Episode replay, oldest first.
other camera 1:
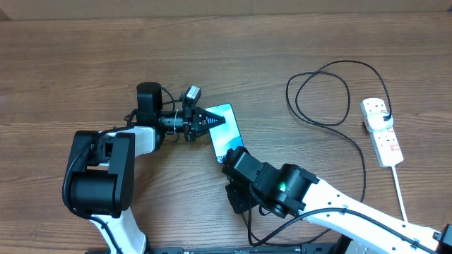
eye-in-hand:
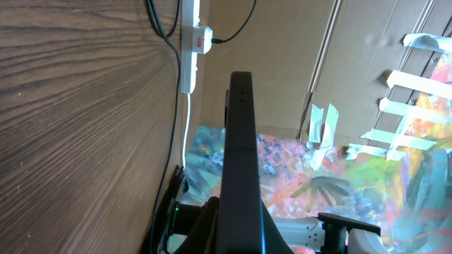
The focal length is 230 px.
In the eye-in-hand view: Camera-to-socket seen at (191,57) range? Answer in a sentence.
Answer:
It's roughly 48.9 cm from the lens.
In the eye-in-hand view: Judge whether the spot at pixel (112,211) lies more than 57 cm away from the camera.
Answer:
no
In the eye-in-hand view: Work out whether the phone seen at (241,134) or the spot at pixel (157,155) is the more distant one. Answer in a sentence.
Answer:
The spot at pixel (157,155) is the farther one.
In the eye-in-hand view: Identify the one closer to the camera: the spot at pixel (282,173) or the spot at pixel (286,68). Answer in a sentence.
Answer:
The nearer one is the spot at pixel (286,68).
